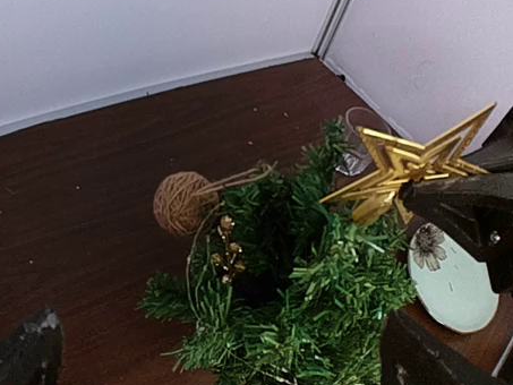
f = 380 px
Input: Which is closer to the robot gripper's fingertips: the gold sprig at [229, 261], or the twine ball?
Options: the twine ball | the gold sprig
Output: the gold sprig
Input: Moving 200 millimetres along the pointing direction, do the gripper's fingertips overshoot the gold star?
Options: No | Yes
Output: Yes
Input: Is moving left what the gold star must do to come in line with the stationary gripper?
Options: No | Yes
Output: Yes
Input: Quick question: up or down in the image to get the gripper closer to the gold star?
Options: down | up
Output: up
